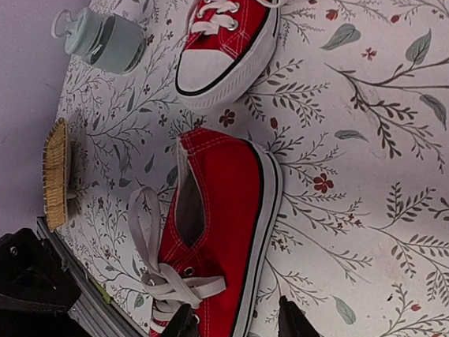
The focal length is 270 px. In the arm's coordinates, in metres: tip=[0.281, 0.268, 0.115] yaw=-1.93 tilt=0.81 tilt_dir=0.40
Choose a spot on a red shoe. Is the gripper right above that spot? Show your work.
Red shoe: at (205, 265)
Where the gripper would land: (324, 262)
Gap right in the picture ≈ -0.080 m
Gap up in the picture ≈ -0.002 m
Picture right, in the arm's axes = (cos(yaw), sin(yaw)) = (cos(-1.93), sin(-1.93)) = (-0.352, -0.936)
Picture up, in the arm's axes = (-sin(yaw), cos(yaw)) = (0.936, -0.352)
Move = gap right × picture right + gap up × picture up = -0.080 × (-0.352, -0.936) + (-0.002) × (0.936, -0.352) = (0.026, 0.076) m
Goal = tip + move = (0.281, 0.268) + (0.026, 0.076) = (0.307, 0.344) m
Distance to move = √(0.026² + 0.076²) = 0.080 m
Lined up (within 0.02 m)? 0.080 ≥ 0.02, so no
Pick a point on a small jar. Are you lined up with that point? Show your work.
Small jar: at (109, 42)
Where the gripper would land: (324, 262)
Gap right in the picture ≈ -0.221 m
Gap up in the picture ≈ 0.246 m
Picture right, in the arm's axes = (cos(yaw), sin(yaw)) = (cos(-1.93), sin(-1.93)) = (-0.352, -0.936)
Picture up, in the arm's axes = (-sin(yaw), cos(yaw)) = (0.936, -0.352)
Move = gap right × picture right + gap up × picture up = -0.221 × (-0.352, -0.936) + 0.246 × (0.936, -0.352) = (0.308, 0.120) m
Goal = tip + move = (0.281, 0.268) + (0.308, 0.120) = (0.589, 0.388) m
Distance to move = √(0.308² + 0.120²) = 0.331 m
Lined up (within 0.02 m)? 0.331 ≥ 0.02, so no
